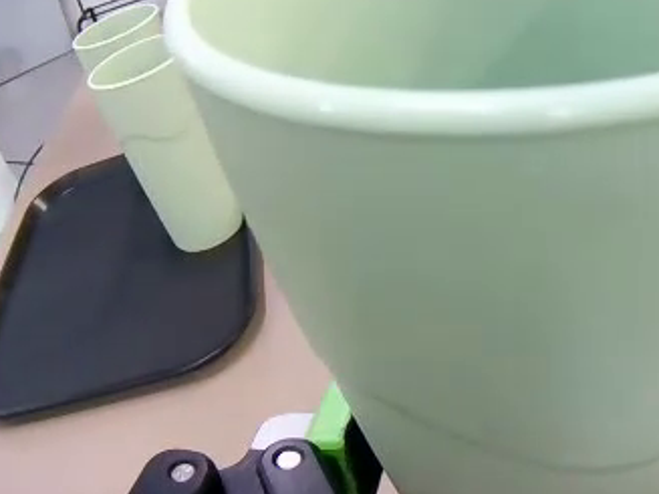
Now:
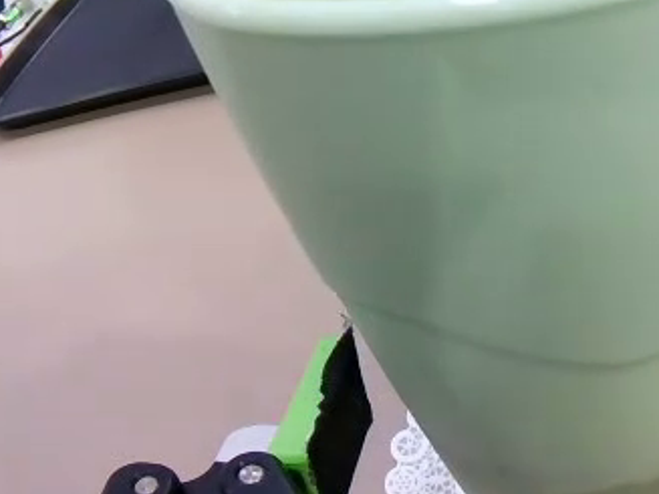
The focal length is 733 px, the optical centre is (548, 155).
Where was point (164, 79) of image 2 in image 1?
[144, 374]
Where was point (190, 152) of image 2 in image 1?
[190, 443]
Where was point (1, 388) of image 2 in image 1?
out of view
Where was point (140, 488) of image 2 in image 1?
on the gripper
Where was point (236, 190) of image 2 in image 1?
hidden
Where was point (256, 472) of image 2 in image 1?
on the gripper
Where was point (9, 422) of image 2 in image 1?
out of view
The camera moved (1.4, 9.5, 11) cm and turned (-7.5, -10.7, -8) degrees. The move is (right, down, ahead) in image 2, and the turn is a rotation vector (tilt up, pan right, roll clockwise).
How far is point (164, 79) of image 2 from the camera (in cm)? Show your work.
Same point in image 1: (144, 374)
Lens distortion: too large to triangulate
Estimated depth ≈ 36.4 cm
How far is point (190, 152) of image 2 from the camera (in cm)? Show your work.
Same point in image 1: (190, 443)
Lens distortion: too large to triangulate
Estimated depth ≈ 32.4 cm
